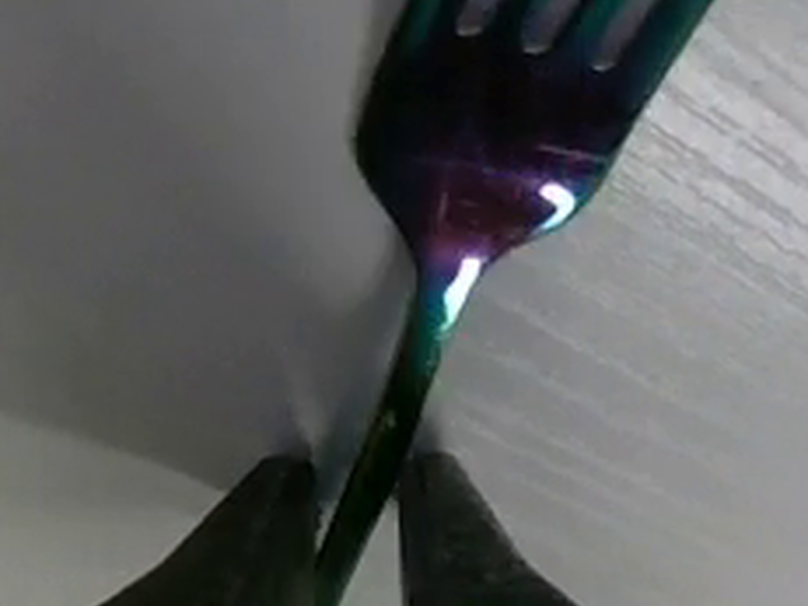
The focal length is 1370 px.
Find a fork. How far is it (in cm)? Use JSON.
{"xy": [494, 117], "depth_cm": 11.7}
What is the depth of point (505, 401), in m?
0.143
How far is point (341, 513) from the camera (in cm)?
15.0
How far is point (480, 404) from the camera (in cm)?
14.3
